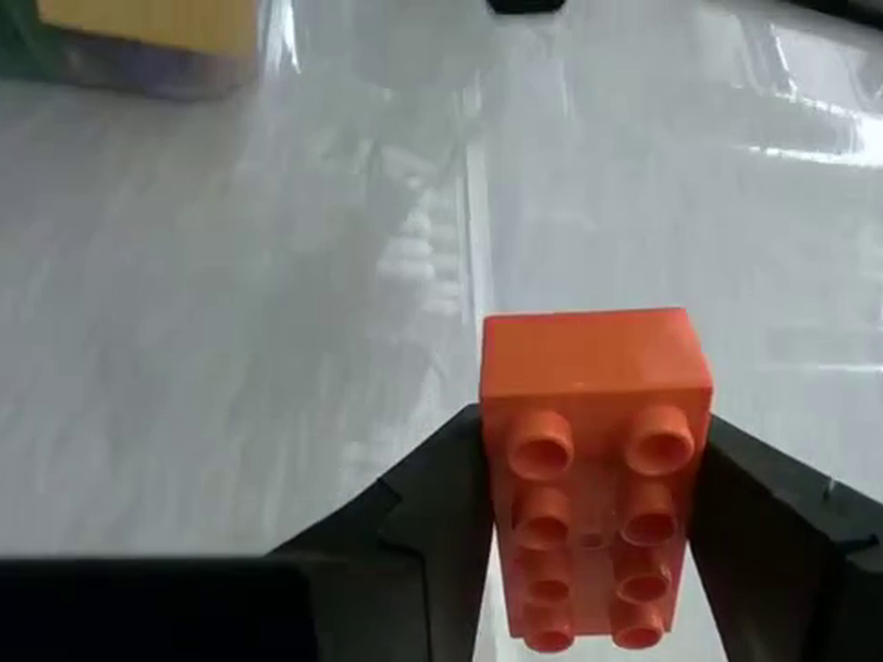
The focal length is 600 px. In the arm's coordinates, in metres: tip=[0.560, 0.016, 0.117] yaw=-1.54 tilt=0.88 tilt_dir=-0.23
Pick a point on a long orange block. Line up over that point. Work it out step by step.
Long orange block: pixel (593, 442)
Where the gripper would land: (582, 433)
Offset right in the image ≈ -0.006 m
Offset up in the image ≈ -0.008 m
Image right, in the arm's axes = (cos(yaw), sin(yaw)) = (cos(-1.54), sin(-1.54)) = (0.031, -1.000)
Image up, in the arm's axes = (-sin(yaw), cos(yaw)) = (1.000, 0.031)
Move = offset right * image right + offset up * image up = -0.006 * (0.031, -1.000) + (-0.008) * (1.000, 0.031) = (-0.008, 0.006) m
Target = tip + move = (0.560, 0.016) + (-0.008, 0.006) = (0.552, 0.022) m
Length of the move = sqrt((-0.008)^2 + 0.006^2) = 0.010 m
Already lined up (within 0.02 m)? 0.010 < 0.02, so yes
